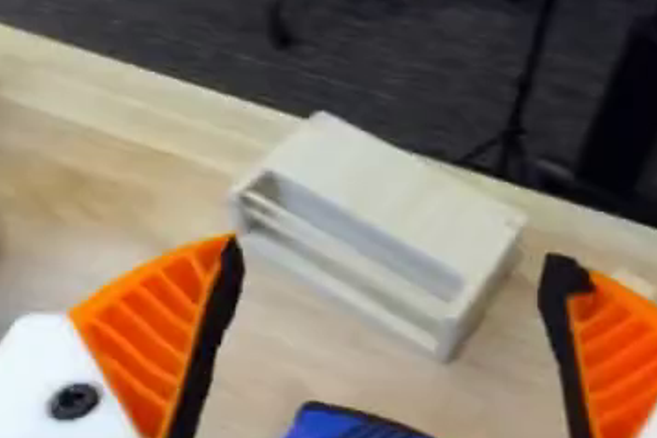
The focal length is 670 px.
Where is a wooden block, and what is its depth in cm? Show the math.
Location: (381, 230)
Endpoints: (332, 297), (413, 154)
Span in pixels = sqrt((413 - 332)**2 + (297 - 154)**2) = 164 px
True span ~ 12.2 cm
Distance from the camera = focal length * true span / span in pixels = 670 * 12.2 / 164 = 49.8 cm
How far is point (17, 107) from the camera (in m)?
0.58
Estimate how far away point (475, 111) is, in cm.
198.9
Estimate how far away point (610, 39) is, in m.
2.28
